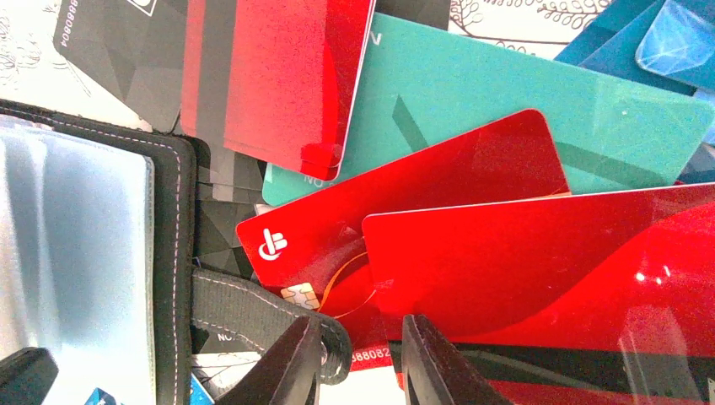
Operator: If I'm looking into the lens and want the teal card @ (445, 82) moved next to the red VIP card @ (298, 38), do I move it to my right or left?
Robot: right
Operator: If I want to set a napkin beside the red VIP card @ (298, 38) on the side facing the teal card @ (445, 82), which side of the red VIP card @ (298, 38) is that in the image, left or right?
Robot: right
